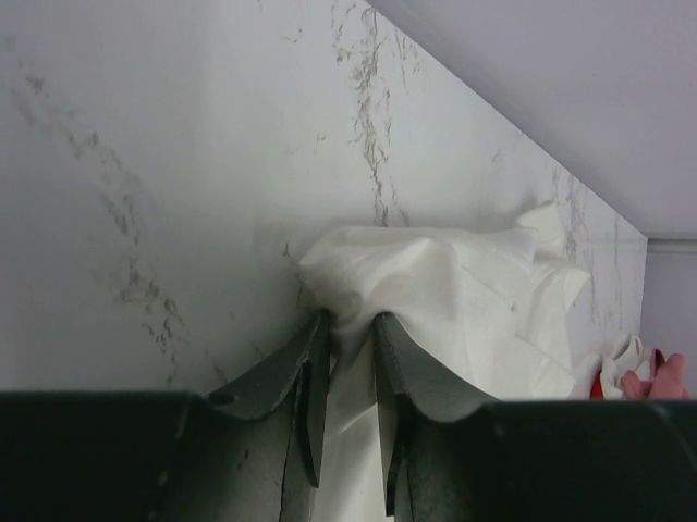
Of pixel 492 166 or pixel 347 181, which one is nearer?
pixel 347 181

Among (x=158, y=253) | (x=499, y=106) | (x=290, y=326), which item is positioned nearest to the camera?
(x=158, y=253)

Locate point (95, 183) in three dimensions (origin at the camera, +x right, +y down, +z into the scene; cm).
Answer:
(-6.1, -1.9, 9.9)

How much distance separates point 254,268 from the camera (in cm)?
13.2

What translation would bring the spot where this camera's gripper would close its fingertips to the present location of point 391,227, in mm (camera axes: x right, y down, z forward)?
(17, -33, 31)

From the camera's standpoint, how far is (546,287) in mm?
296

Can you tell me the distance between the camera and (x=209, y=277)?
122mm

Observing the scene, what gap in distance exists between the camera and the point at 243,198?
12.8 centimetres

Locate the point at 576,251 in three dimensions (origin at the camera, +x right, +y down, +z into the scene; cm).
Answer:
(19.4, -1.0, 37.1)

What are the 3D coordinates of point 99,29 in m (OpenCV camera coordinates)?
(-0.059, -0.054, 0.098)

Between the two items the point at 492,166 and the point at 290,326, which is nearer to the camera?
the point at 290,326

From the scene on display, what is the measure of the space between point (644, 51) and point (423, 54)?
0.096m

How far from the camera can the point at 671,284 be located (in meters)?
0.649

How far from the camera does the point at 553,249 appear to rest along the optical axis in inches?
12.79

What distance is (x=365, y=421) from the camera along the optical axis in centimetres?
16.4

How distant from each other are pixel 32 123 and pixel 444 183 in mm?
164

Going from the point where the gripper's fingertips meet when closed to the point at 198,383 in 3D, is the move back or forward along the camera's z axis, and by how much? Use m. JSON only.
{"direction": "back", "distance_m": 0.028}

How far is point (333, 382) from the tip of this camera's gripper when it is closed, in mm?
24

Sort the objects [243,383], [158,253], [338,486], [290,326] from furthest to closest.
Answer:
[338,486], [290,326], [158,253], [243,383]

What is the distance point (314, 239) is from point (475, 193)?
4.67 inches

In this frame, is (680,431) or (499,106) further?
(499,106)

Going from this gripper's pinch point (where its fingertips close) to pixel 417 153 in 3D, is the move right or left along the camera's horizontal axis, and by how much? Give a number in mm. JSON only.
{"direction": "right", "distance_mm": 30}

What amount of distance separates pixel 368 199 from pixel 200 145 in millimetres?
71

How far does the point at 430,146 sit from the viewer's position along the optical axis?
0.198 metres

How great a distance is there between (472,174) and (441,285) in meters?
0.077

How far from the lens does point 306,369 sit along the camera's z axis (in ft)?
0.323

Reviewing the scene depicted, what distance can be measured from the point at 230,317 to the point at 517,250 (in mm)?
180
